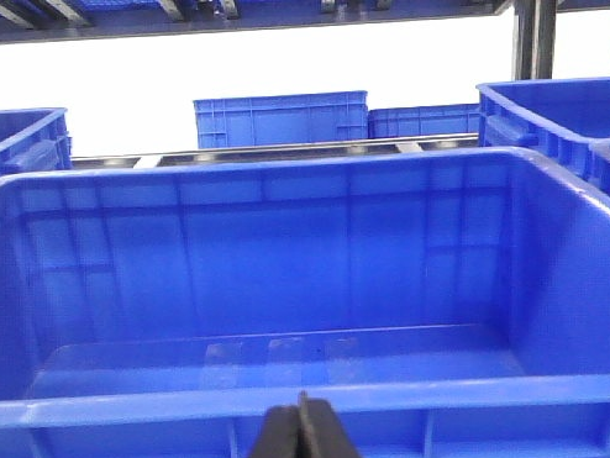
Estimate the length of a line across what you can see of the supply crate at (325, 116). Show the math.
Physical span ≈ 42.2 cm
Edges: (196, 124), (366, 115)
Span in the image = √((366 - 196)² + (124 - 115)²) = 170 px
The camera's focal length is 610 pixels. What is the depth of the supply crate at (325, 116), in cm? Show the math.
Depth = focal length · physical span / span in the image = 610 · 42.2 / 170 = 151.4 cm
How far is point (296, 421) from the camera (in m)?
0.103
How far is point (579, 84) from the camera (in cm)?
78.5
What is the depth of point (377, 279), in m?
0.530
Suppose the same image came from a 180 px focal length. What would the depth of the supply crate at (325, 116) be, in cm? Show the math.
Depth = focal length · physical span / span in the image = 180 · 42.2 / 170 = 44.7 cm
